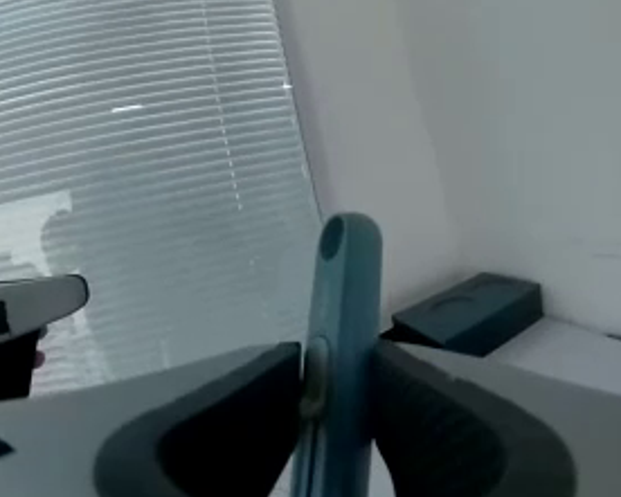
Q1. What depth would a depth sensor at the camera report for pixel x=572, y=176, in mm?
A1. 409mm.

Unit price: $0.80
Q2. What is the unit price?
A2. The unit price is $0.80.

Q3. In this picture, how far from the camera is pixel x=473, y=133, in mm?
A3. 568mm.

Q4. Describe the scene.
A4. A gripper with dark fingers holds an upright teal tool with a hole near its rounded end. Behind it are a window with closed horizontal blinds and pale walls. A dark box sits on a white surface to the right.

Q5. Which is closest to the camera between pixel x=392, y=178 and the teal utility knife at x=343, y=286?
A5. The teal utility knife at x=343, y=286.

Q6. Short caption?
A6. Gripper holding a teal tool near window blinds

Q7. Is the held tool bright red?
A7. No, it's teal.

